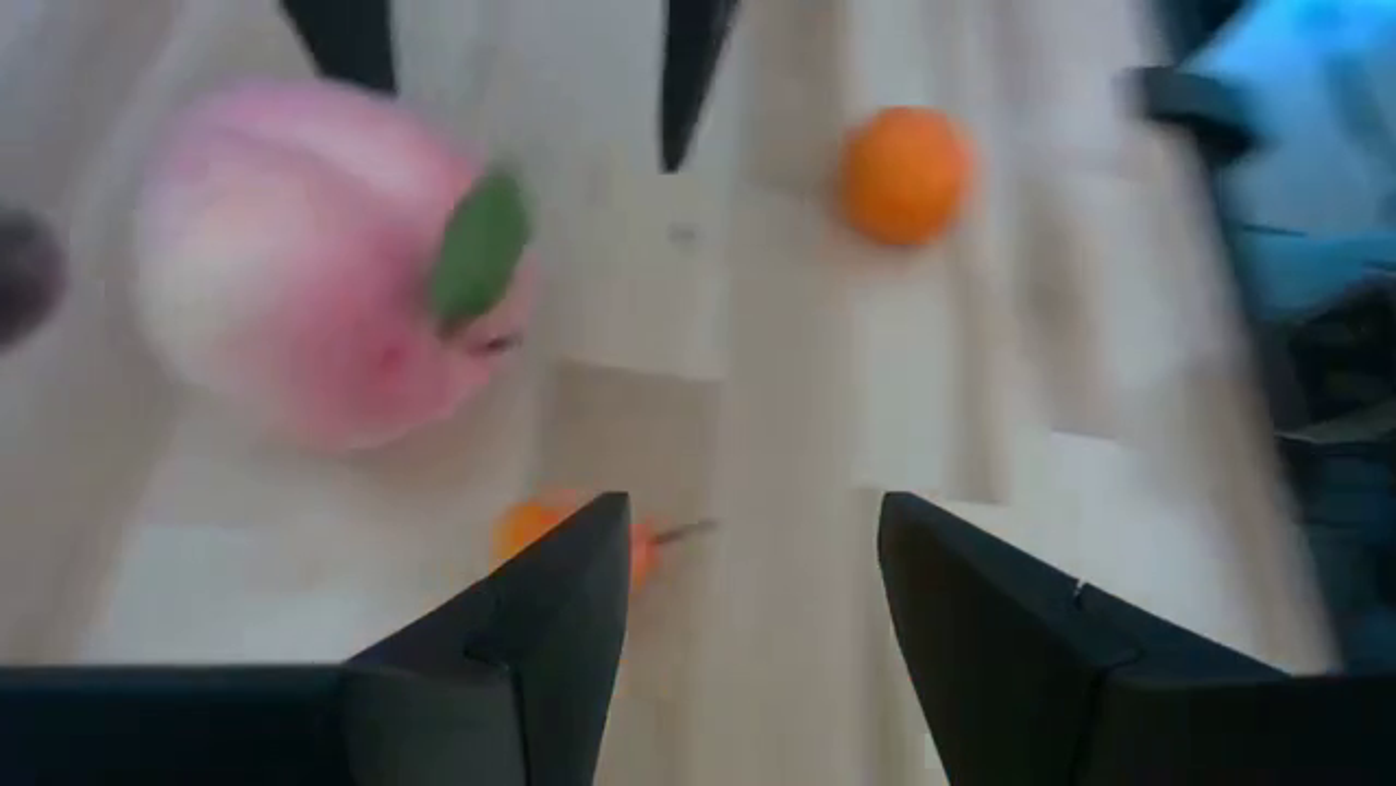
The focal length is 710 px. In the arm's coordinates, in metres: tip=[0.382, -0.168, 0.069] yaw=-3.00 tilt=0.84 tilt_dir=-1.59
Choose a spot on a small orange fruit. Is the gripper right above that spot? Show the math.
Small orange fruit: at (908, 162)
Spot straight below the gripper: (689, 618)
Gap right in the picture: about 0.062 m
Gap up in the picture: about 0.133 m
Picture right, in the arm's axes = (cos(yaw), sin(yaw)) = (cos(-3.00), sin(-3.00)) = (-0.990, -0.141)
Picture up, in the arm's axes = (-sin(yaw), cos(yaw)) = (0.141, -0.990)
Move = gap right * picture right + gap up * picture up = 0.062 * (-0.990, -0.141) + 0.133 * (0.141, -0.990) = (-0.043, -0.140) m
Goal = tip + move = (0.382, -0.168) + (-0.043, -0.140) = (0.339, -0.308) m
Distance to move = sqrt((-0.043)^2 + (-0.140)^2) = 0.146 m
Lined up (within 0.02 m)? 0.146 >= 0.02, so no
